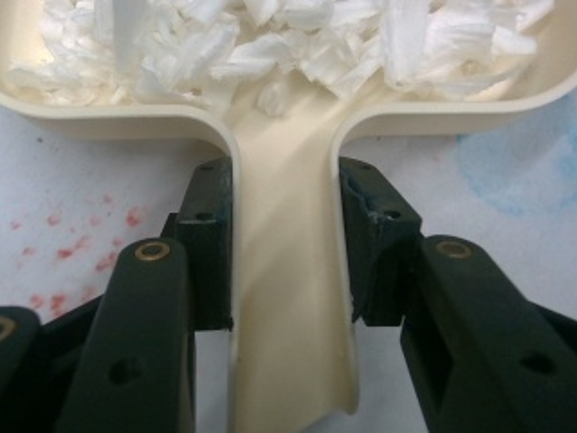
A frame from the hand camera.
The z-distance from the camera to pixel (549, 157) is 13.3 cm.
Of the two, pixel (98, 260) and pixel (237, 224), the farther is pixel (98, 260).
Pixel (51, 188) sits 12.3 cm from the camera.
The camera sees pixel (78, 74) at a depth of 9.8 cm.
